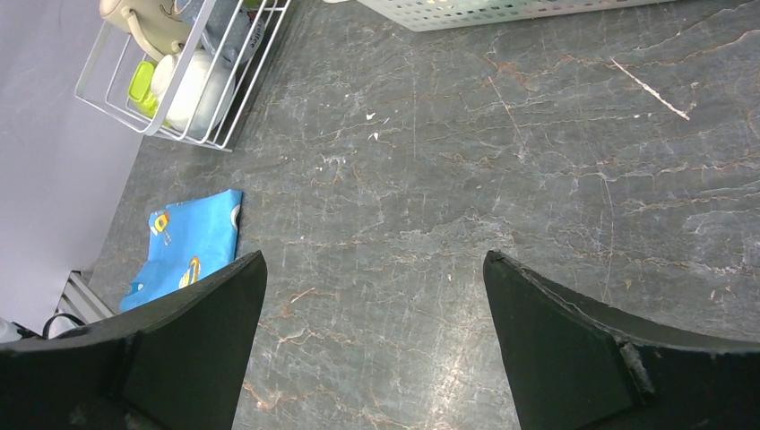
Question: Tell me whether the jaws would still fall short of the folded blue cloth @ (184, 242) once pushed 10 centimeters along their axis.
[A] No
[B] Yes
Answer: [B]

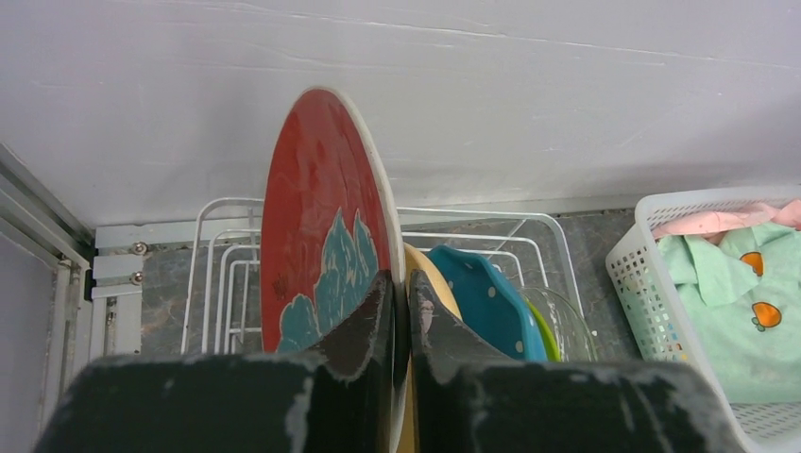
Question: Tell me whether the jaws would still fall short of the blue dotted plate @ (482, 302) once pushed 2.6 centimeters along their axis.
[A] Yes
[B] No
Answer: [A]

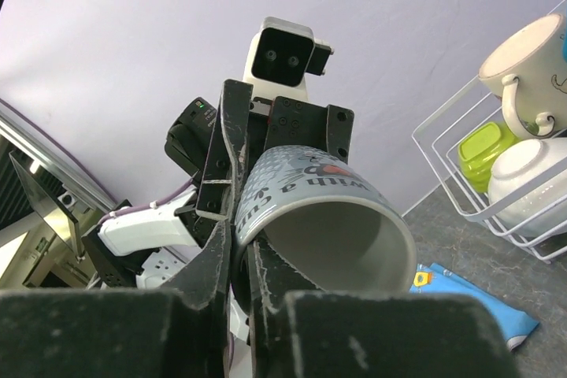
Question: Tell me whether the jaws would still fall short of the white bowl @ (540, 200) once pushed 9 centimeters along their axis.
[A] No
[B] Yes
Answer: [B]

